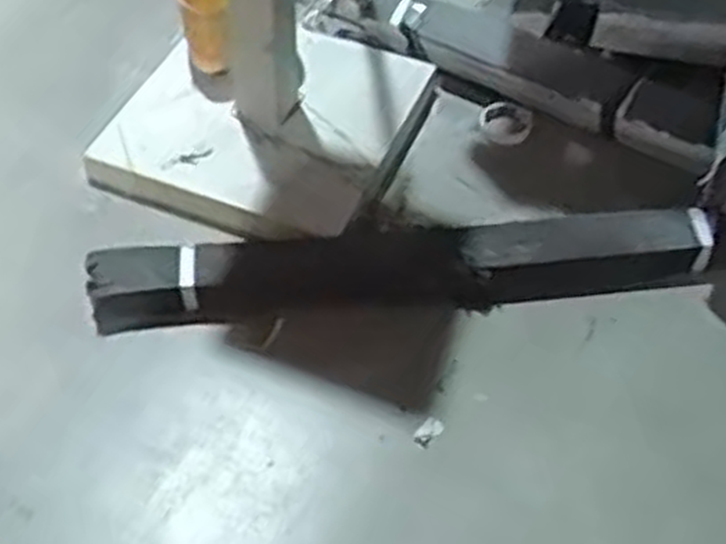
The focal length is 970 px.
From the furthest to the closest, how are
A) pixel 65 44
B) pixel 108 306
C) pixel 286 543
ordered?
pixel 65 44, pixel 108 306, pixel 286 543

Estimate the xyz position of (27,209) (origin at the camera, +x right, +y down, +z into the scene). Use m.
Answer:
(-0.531, -0.098, 1.507)

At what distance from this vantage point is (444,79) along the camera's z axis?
159.6cm

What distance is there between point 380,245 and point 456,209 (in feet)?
0.45

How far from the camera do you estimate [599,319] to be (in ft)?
4.37

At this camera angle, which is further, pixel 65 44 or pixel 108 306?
pixel 65 44

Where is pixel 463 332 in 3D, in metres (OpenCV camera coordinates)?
(0.137, 0.083, 1.332)

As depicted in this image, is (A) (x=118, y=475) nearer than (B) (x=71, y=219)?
Yes

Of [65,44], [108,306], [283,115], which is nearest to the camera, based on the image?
[108,306]

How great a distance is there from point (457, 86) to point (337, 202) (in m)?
0.32

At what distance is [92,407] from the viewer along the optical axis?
1.31 metres

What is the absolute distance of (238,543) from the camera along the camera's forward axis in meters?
1.18

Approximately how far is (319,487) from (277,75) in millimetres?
618

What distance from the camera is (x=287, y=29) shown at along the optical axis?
1.40 metres

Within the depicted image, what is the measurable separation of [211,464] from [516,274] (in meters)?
0.49

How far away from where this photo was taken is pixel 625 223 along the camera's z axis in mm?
1371

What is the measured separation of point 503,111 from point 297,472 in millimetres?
683

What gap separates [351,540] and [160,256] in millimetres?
474

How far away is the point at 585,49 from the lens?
62.19 inches

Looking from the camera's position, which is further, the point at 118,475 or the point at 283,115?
the point at 283,115

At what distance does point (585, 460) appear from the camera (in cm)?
122.6

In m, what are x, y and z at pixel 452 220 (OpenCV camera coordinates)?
(0.134, -0.077, 1.461)

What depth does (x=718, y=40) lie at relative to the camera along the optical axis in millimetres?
1481
